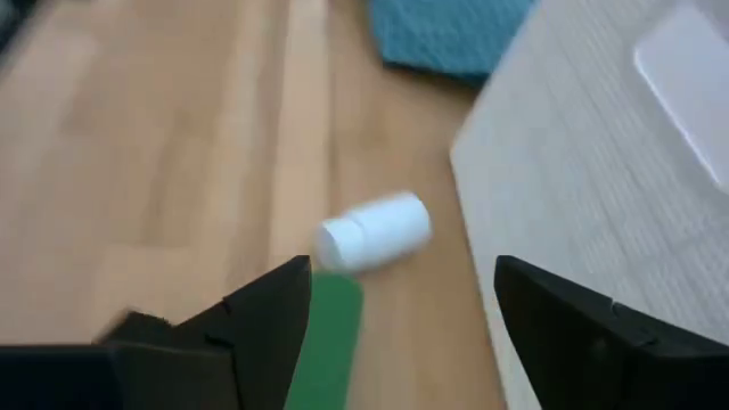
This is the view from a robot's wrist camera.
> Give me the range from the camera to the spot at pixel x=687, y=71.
It's 14.5 cm away.
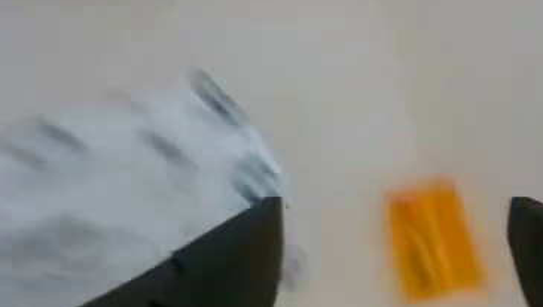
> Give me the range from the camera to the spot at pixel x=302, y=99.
It's 31.0 cm away.
